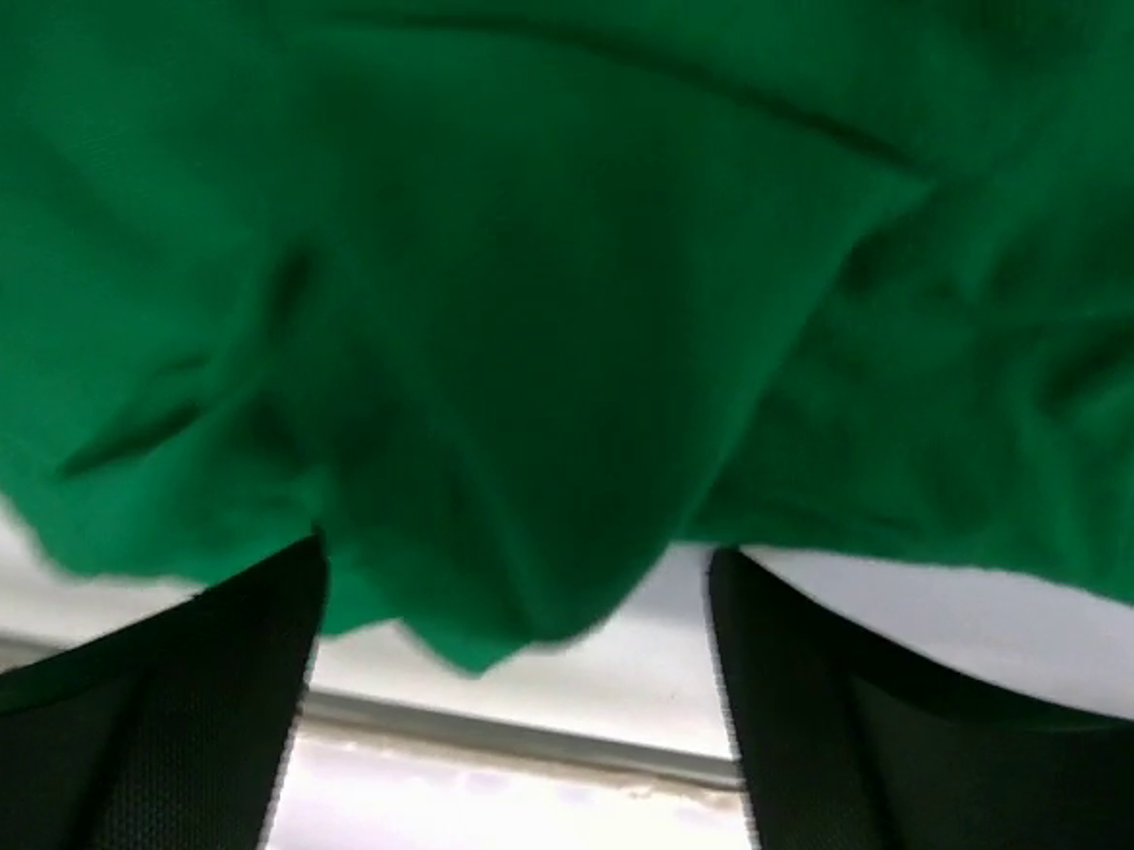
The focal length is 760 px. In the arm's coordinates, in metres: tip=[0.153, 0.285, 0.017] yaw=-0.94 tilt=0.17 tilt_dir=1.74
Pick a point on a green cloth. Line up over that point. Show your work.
Green cloth: at (520, 294)
Spot straight below the gripper: (514, 555)
Offset right in the image ≈ 0.004 m
Offset up in the image ≈ 0.063 m
Image right, in the arm's axes = (cos(yaw), sin(yaw)) = (cos(-0.94), sin(-0.94)) = (0.590, -0.808)
Image up, in the arm's axes = (-sin(yaw), cos(yaw)) = (0.808, 0.590)
Move = offset right · image right + offset up · image up = 0.004 · (0.590, -0.808) + 0.063 · (0.808, 0.590) = (0.053, 0.034) m
Target = tip + move = (0.153, 0.285) + (0.053, 0.034) = (0.206, 0.319) m
Length of the move = √(0.053² + 0.034²) = 0.063 m
Lined up before the move (within 0.02 m)? 0.063 ≥ 0.02, so no
